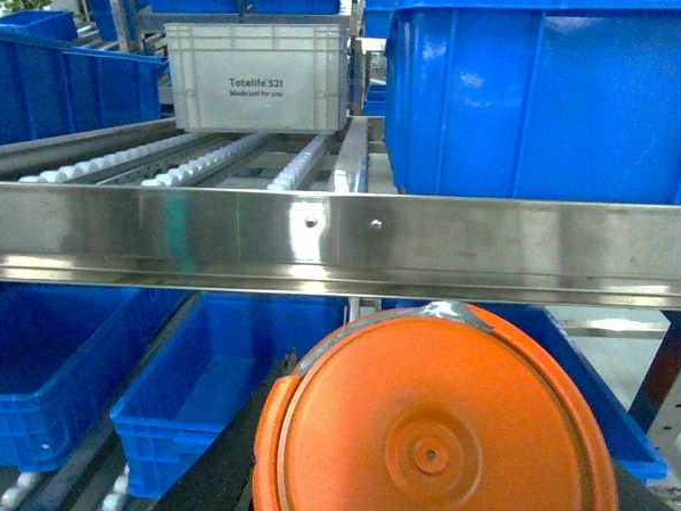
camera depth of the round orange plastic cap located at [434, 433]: 0.064 m.
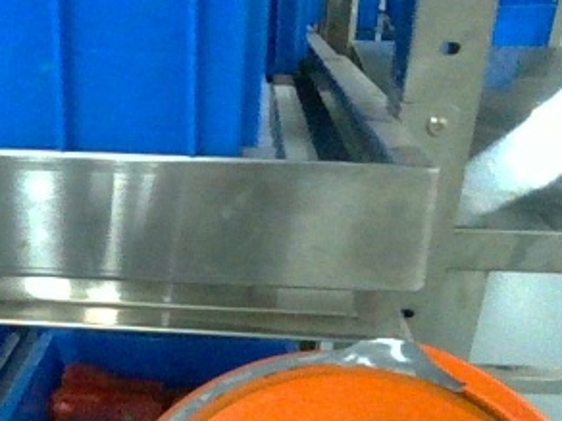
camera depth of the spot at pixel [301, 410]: 0.065 m.
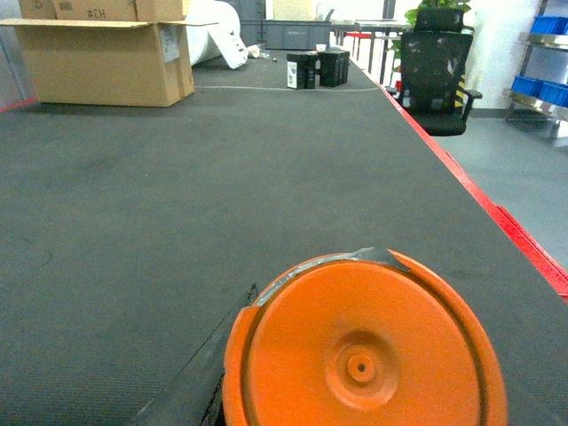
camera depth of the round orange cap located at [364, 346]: 0.064 m.
